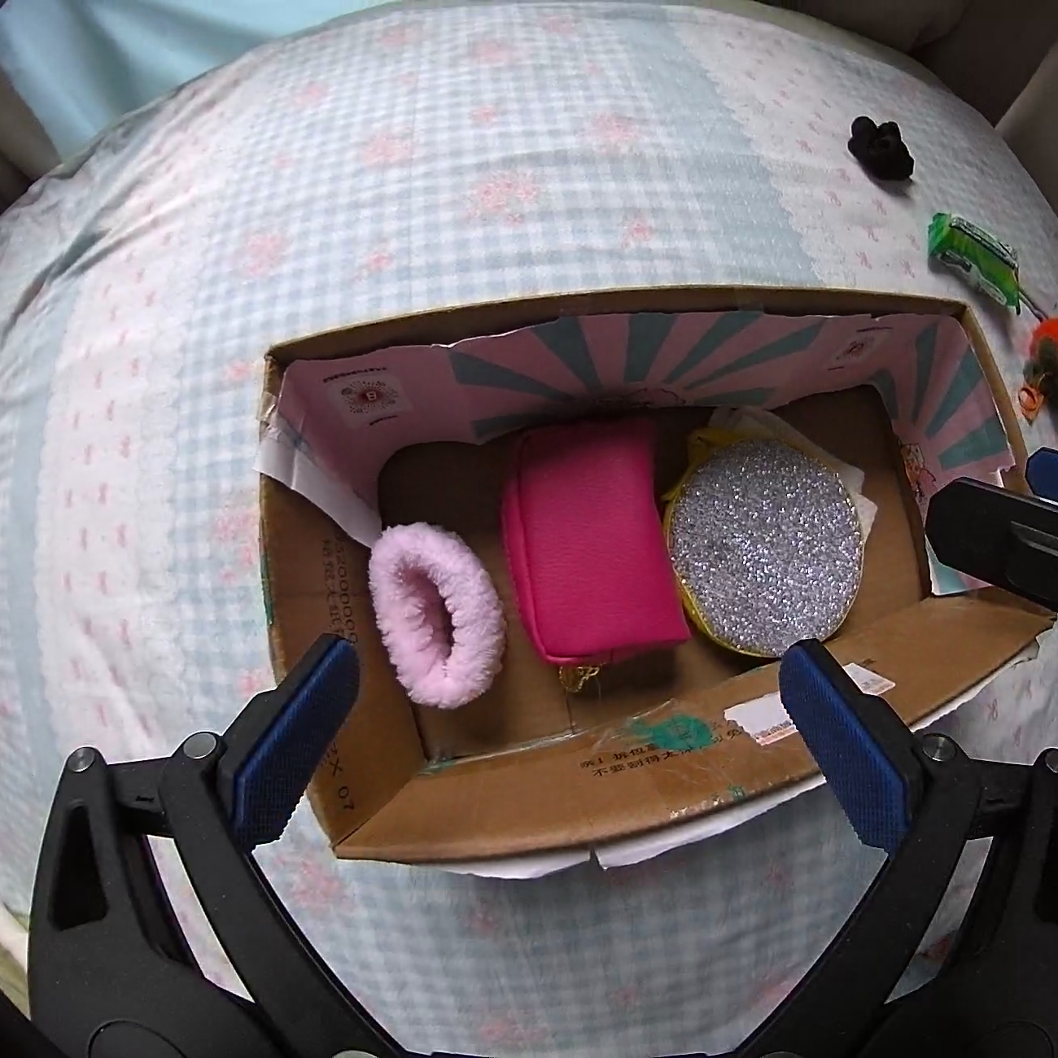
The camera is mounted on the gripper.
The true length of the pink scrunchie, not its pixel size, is 0.072m.
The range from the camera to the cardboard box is 0.177m.
